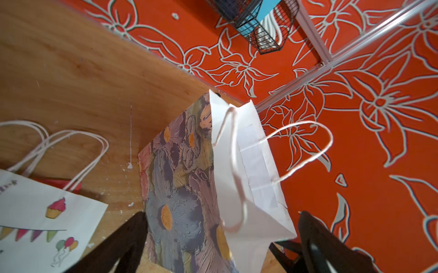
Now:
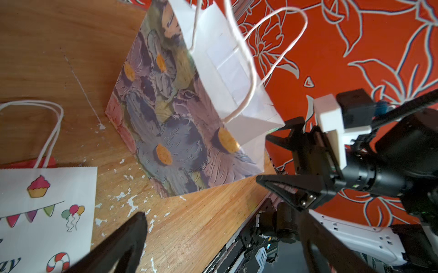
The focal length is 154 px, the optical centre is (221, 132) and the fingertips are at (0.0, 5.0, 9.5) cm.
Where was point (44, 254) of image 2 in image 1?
out of view
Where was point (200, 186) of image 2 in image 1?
[187, 271]
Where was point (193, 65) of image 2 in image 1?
[212, 157]
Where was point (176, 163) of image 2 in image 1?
[174, 232]
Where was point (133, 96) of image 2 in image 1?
[162, 154]
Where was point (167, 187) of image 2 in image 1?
[158, 251]
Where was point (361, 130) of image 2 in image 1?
out of view
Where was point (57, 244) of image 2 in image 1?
out of view
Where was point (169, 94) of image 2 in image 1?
[189, 166]
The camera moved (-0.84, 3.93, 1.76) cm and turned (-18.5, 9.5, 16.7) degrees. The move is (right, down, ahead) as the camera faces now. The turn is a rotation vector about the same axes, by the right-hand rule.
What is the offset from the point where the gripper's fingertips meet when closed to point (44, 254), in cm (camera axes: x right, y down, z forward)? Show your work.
In image 1: out of view, so can't triangulate
Estimated depth ≈ 19.5 cm
Right of the camera ≈ -22.6 cm
Down from the camera ≈ 14.7 cm
From the fingertips = (right, down, depth) - fingertips = (-22.6, 14.7, 19.5) - (0.0, 5.0, 9.5) = (-22.6, 9.7, 10.0) cm
Would the fingertips close on that exact spot? no
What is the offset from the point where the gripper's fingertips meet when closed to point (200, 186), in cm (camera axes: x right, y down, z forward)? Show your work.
In image 1: (187, 271)
Lens distortion: small
Corrected for the turn = (187, 271) rotated by (18.5, -9.5, -16.7) degrees = (198, 208)
Disparity in y = 208 - 186 = 22 px
Pixels from centre = 208 - 132 = 76 px
Depth = (focal length * move down - pixels from centre * move ahead) / disparity = (154 * 3.93 - 76 * 1.76) / 22 = (605.22 - 133.76) / 22 = 471.46 / 22 = 21.4 cm
Right of the camera ≈ -3.0 cm
Down from the camera ≈ 7.1 cm
From the fingertips = (right, down, depth) - fingertips = (-3.0, 7.1, 21.4) - (0.0, 5.0, 9.5) = (-3.0, 2.1, 11.9) cm
Would the fingertips close on that exact spot? no
